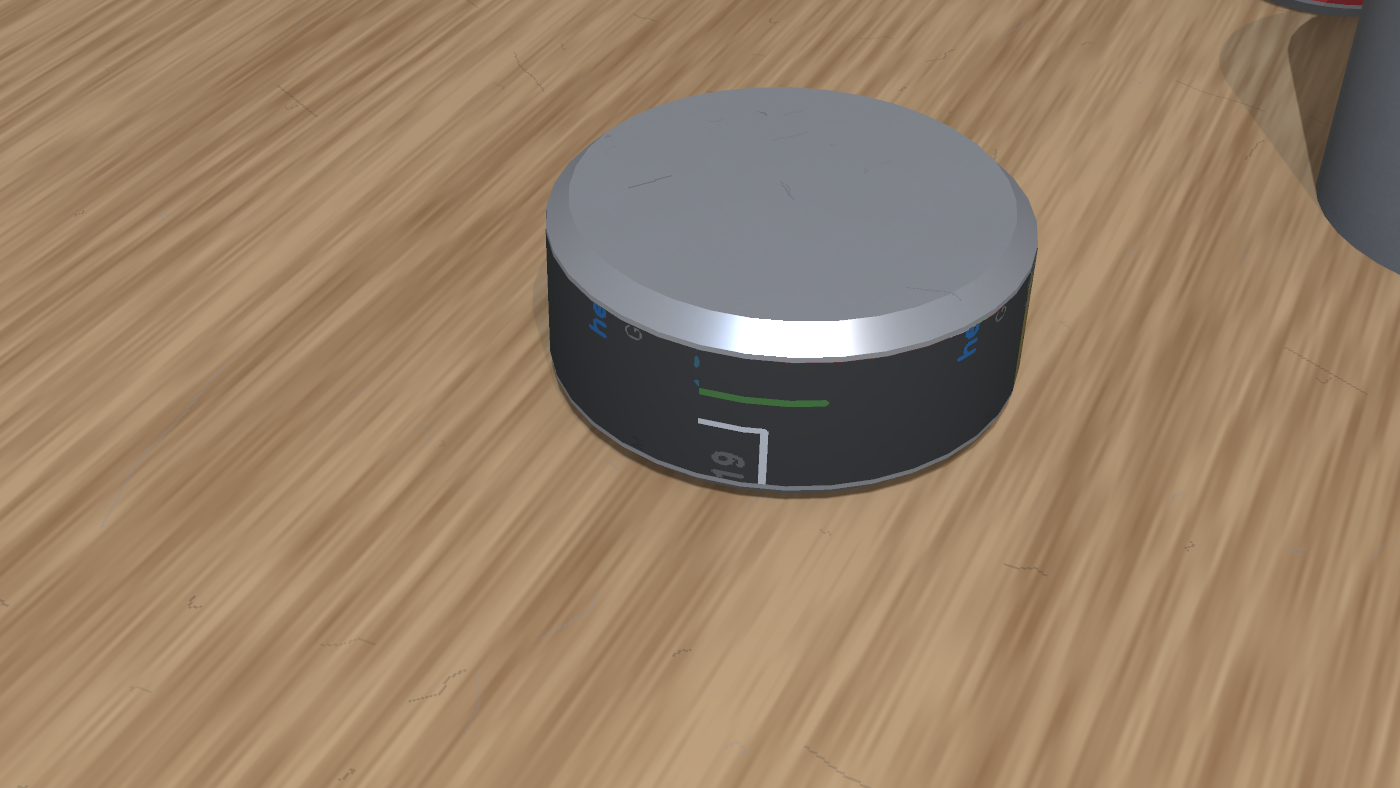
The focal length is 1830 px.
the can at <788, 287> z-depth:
29.1 centimetres
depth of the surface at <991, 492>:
30.6 centimetres
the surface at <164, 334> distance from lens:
33.8 centimetres
